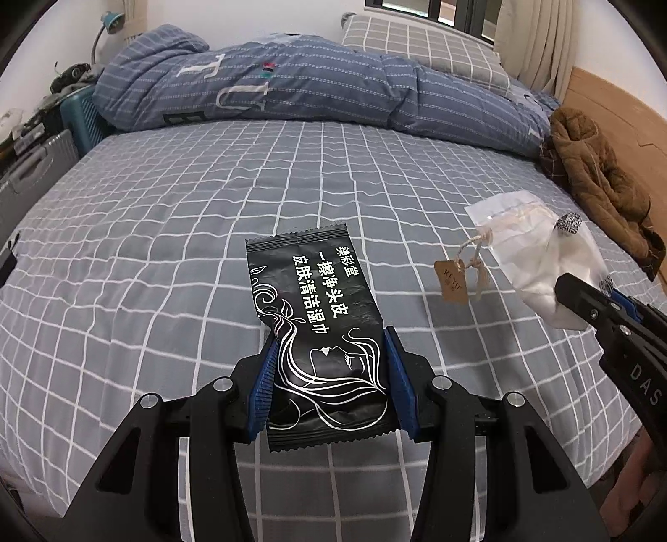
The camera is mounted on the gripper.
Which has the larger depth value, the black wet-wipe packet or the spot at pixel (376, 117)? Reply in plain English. Of the black wet-wipe packet and the spot at pixel (376, 117), the camera is farther from the spot at pixel (376, 117).
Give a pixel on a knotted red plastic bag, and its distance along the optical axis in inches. There isn't a knotted red plastic bag in this view.
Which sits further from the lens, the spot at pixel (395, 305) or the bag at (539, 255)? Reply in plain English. As for the bag at (539, 255) and the spot at pixel (395, 305), the farther away is the spot at pixel (395, 305).
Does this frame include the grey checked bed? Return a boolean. True
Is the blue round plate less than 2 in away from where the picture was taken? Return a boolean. I can't see the blue round plate here.
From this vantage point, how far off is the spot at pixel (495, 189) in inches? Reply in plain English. The spot at pixel (495, 189) appears at a camera distance of 17.9 in.
